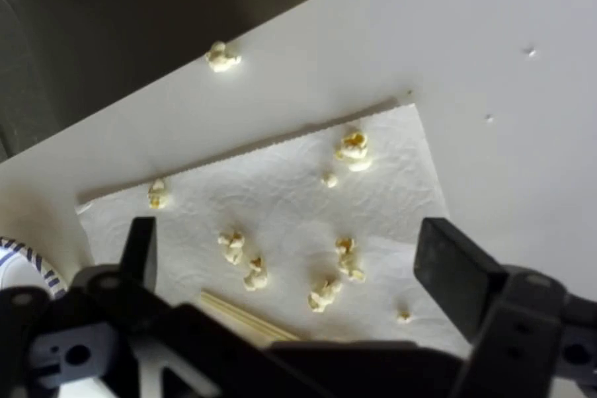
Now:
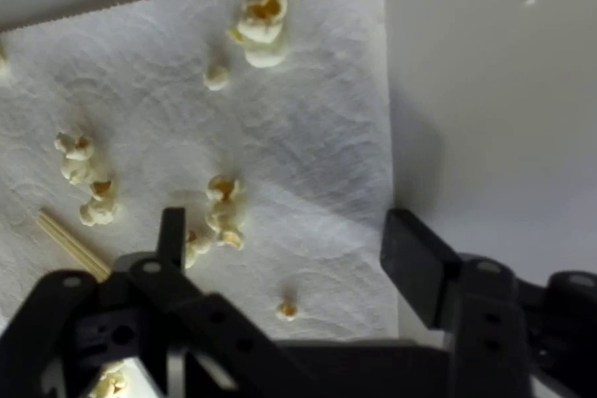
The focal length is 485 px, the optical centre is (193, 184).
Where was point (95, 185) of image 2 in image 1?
[252, 262]
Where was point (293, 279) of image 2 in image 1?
[402, 294]
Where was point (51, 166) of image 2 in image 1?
[210, 257]
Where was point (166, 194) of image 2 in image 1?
[302, 259]
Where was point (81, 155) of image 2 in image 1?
[240, 244]
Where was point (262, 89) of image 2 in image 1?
[359, 183]
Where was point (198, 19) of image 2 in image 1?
[310, 150]
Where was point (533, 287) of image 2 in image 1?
on the gripper
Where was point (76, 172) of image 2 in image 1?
[237, 255]
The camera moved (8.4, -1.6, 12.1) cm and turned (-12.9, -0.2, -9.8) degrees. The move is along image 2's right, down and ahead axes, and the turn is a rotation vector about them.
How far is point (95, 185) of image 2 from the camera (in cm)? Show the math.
Same point in image 1: (252, 262)
Lens distortion: small
With the camera's turn undone = (252, 262) rotated by (12.9, 0.2, 9.8) degrees = (248, 162)
Parallax in x = 248 - 95 = 153 px
Pixels from centre = 248 - 193 = 55 px
Depth = (focal length * move right - pixels from centre * move ahead) / parallax = (485 * 8.4 - 55 * 12.1) / 153 = (4074 - 665.5) / 153 = 3408.5 / 153 = 22.3 cm
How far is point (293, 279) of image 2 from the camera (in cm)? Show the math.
Same point in image 1: (402, 294)
Lens distortion: small
With the camera's turn undone = (402, 294) rotated by (12.9, 0.2, 9.8) degrees = (385, 216)
Parallax in x = 385 - 293 = 92 px
Pixels from centre = 385 - 193 = 192 px
Depth = (focal length * move right - pixels from centre * move ahead) / parallax = (485 * 8.4 - 192 * 12.1) / 92 = (4074 - 2323.2) / 92 = 1750.8 / 92 = 19.0 cm
